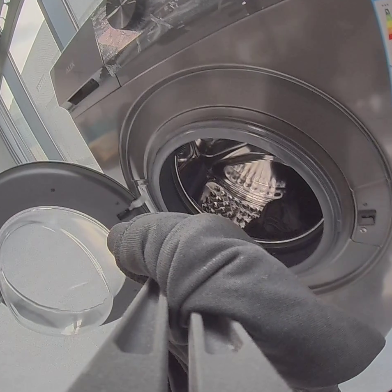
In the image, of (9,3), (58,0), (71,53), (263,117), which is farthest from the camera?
(9,3)

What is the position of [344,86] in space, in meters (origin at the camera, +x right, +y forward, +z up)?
(0.136, 0.154, 0.091)

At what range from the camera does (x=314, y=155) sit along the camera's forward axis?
0.725ft

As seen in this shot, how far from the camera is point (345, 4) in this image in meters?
0.108

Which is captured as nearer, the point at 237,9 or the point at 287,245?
the point at 237,9

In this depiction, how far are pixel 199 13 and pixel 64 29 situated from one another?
1.376 metres

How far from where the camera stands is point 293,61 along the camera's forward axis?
16.2 centimetres

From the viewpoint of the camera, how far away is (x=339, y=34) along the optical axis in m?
0.127

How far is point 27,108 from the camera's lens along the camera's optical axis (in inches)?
74.75

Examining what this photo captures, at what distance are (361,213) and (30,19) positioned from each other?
2267mm

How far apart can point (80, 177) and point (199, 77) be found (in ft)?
0.945

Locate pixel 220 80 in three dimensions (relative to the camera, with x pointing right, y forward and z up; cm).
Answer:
(2.9, 20.9, 12.4)

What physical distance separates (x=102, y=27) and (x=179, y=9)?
135 mm

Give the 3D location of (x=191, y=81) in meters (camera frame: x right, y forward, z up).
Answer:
(-0.004, 0.225, 0.133)

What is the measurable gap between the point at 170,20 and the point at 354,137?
223mm

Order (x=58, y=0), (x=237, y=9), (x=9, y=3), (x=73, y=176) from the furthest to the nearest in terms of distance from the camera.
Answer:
(x=9, y=3) > (x=58, y=0) > (x=73, y=176) > (x=237, y=9)

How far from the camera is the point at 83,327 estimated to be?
39.5 cm

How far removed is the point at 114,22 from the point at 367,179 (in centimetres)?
34.4

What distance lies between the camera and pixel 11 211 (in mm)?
336

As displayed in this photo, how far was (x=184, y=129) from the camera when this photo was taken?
0.927ft

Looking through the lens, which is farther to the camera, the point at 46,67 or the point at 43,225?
the point at 46,67

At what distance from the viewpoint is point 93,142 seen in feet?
1.362

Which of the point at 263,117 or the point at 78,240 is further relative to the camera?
the point at 78,240
